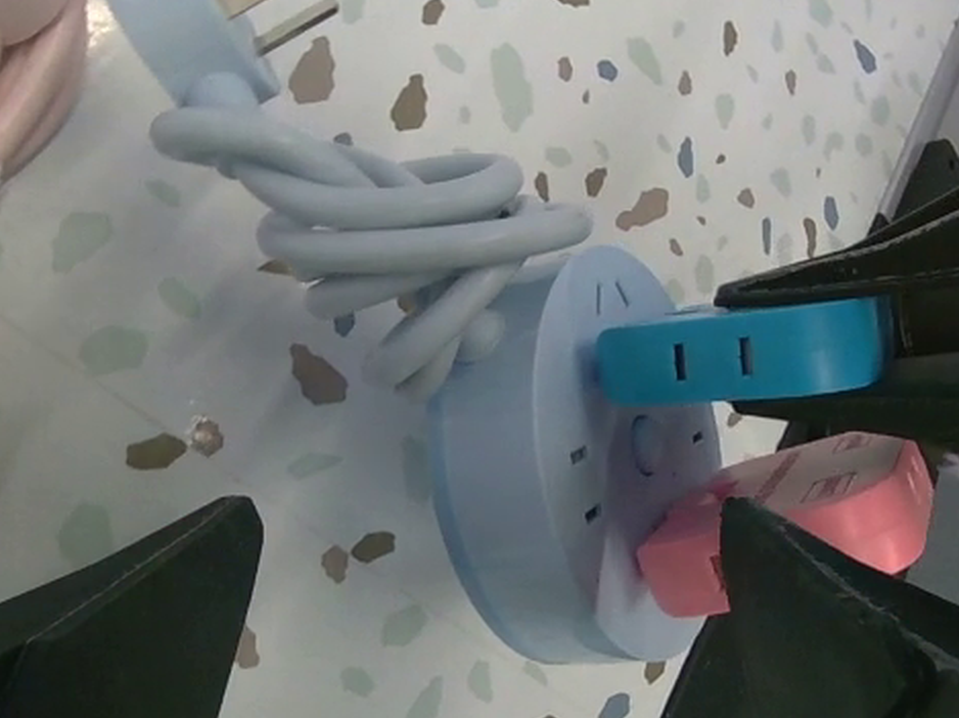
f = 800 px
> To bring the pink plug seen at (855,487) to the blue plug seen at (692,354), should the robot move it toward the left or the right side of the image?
Left.
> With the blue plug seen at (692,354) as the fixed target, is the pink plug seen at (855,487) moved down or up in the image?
Up.
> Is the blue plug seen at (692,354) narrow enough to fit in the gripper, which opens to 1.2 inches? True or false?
True.
